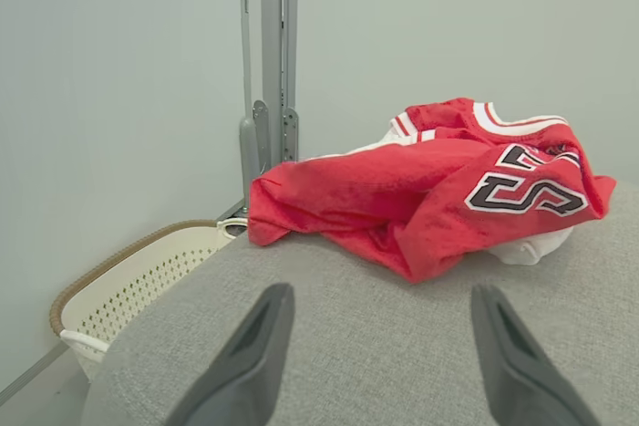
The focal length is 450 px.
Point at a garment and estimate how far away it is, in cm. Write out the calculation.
Location: (438, 183)
Edge pixels: (248, 220), (590, 166)
Size in pixels = √((590 - 248)² + (220 - 166)²) = 346 px
True size ≈ 23.1 cm
Distance = focal length · true size / size in pixels = 450 · 23.1 / 346 = 30.0 cm
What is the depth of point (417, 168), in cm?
27.7
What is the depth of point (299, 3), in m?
0.860
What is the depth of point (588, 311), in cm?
29.2
